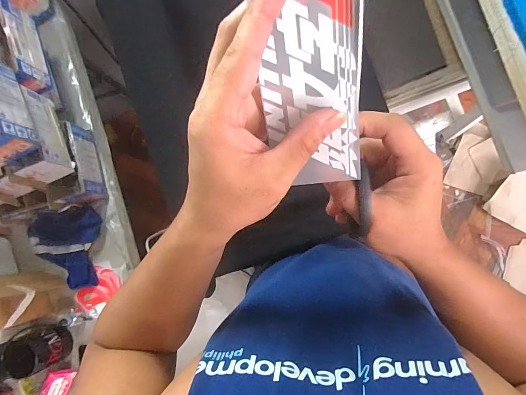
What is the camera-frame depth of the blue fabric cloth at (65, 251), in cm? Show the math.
Opposite edges: (73, 204), (74, 290)
Physical span across the view ≈ 18.9 cm
Apparent span = sqrt((74 - 73)^2 + (290 - 204)^2) = 86 px
Focal length ≈ 310 px
Depth = focal length * physical span / apparent span = 310 * 18.9 / 86 = 68.1 cm
